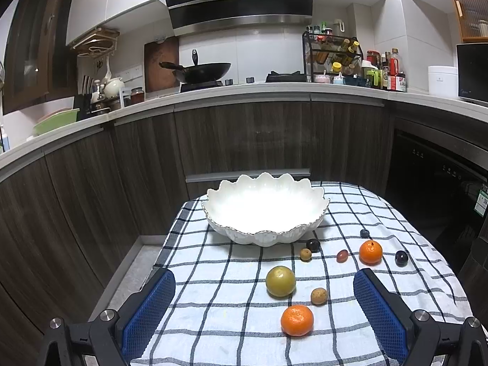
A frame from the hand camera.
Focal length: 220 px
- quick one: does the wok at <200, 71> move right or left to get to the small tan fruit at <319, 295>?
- Right.
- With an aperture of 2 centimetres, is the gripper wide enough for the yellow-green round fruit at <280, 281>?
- No.
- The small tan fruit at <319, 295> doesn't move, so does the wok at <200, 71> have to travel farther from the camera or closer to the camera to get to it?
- Closer.
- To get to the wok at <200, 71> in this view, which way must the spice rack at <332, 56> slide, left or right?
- Left.
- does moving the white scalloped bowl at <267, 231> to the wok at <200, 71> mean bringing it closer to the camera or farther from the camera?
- Farther.
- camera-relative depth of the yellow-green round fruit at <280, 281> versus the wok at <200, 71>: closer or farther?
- Closer.
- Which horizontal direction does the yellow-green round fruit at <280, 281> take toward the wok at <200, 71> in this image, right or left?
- Left.
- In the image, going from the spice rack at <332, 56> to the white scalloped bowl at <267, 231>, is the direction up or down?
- Down.
